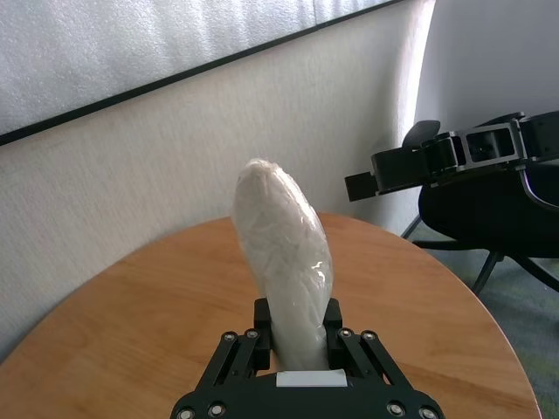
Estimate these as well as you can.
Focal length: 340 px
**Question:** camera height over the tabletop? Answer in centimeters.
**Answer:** The camera is at 33.4 cm.

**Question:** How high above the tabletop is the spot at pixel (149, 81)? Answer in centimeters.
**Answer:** Its height is 24.6 cm.

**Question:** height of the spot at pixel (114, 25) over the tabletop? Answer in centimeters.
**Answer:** It's 32.9 cm up.

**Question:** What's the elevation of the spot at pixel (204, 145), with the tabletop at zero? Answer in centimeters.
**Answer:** Its height is 10.4 cm.

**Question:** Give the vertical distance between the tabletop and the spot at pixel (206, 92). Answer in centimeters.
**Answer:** It's 19.1 cm up.

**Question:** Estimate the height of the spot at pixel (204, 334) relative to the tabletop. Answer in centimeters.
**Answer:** It's 0.0 cm up.

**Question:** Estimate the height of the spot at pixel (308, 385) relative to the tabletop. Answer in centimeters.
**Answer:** It's 22.6 cm up.

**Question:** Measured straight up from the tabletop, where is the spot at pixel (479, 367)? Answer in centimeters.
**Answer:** Its height is 0.0 cm.

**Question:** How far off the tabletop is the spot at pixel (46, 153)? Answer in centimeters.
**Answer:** It's 20.3 cm up.

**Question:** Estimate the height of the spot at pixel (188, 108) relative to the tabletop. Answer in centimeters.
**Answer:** Its height is 17.9 cm.

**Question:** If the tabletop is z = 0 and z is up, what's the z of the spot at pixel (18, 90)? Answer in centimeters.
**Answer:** Its height is 28.8 cm.

